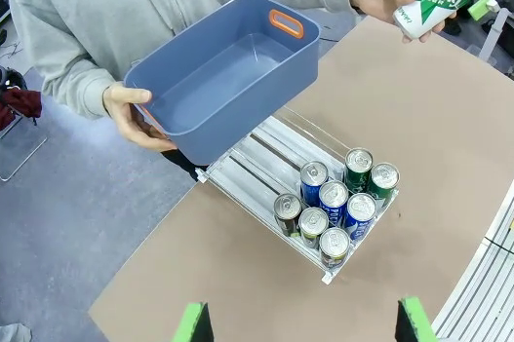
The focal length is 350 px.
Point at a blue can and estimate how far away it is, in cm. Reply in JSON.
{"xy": [335, 194], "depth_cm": 60.7}
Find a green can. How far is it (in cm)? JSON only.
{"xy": [358, 161], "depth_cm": 62.9}
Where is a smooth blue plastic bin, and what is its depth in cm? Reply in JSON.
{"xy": [243, 60], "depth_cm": 59.5}
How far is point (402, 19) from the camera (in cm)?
40.5
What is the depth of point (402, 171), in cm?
77.4
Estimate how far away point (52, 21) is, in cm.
45.9
